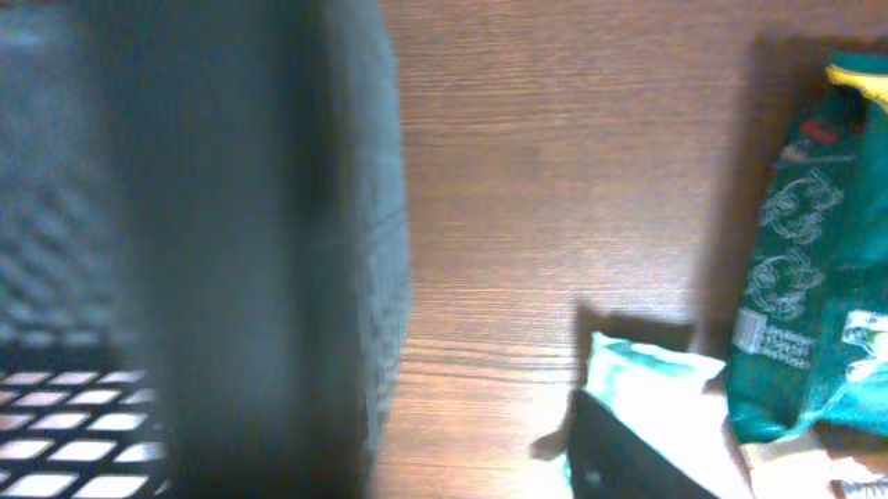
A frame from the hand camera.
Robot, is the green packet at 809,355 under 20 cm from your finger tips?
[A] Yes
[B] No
[B]
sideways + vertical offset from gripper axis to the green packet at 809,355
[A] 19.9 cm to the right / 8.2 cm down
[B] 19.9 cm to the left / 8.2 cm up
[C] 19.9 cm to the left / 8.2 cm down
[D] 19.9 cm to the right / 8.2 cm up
[A]
